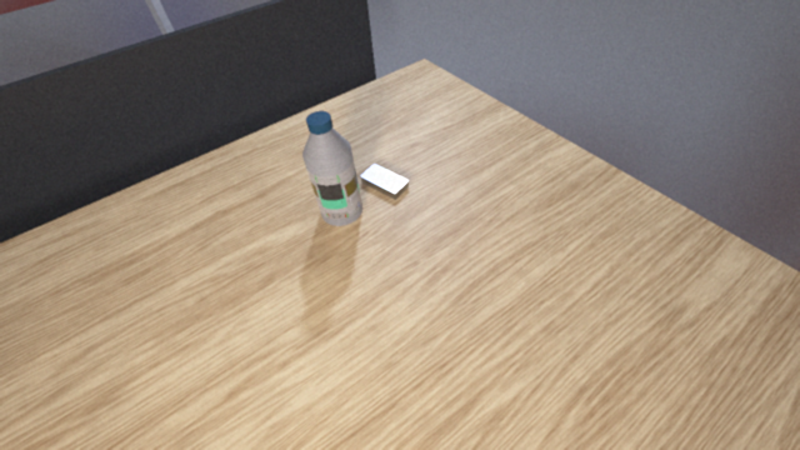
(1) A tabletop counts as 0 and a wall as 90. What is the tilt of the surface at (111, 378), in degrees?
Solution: 0°
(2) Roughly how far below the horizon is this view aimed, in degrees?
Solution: 50°
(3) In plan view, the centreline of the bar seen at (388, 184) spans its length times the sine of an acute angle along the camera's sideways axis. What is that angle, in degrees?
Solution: 49°
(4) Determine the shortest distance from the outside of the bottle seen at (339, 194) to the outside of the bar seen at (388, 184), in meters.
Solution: 0.030 m
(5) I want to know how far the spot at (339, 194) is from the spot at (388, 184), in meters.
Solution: 0.101 m
